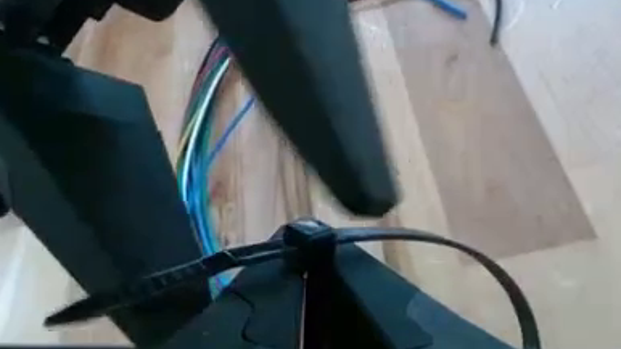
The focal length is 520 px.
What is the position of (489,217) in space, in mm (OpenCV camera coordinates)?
(63, 15, 194)

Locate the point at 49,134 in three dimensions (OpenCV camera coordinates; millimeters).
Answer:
(-55, -8, 104)

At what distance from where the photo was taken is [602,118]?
198mm

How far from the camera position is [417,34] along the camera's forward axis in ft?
0.854

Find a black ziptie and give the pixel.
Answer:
[396,237]

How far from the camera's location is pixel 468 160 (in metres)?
0.210

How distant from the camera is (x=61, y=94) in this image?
0.112 meters

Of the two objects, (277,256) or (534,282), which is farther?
(534,282)

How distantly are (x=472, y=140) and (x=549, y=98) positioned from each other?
0.107 ft

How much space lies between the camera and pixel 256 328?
0.063 metres

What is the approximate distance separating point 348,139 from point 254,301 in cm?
2.9

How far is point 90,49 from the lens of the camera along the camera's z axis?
386 mm

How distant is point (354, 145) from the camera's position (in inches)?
3.26

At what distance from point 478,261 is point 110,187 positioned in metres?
0.132

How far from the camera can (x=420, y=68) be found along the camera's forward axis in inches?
9.74

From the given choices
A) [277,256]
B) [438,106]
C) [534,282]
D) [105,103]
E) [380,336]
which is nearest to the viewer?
[380,336]

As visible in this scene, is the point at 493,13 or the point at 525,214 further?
the point at 493,13

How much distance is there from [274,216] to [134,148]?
0.407ft
